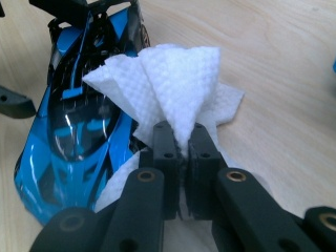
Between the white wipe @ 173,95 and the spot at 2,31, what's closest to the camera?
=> Pretty sure it's the white wipe @ 173,95.
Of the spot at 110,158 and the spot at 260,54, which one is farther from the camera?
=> My answer is the spot at 260,54.
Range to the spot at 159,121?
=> About 9.6 cm.
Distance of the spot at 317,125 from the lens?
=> The spot at 317,125 sits about 11.2 cm away.
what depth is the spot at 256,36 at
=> Close to 15.1 cm.
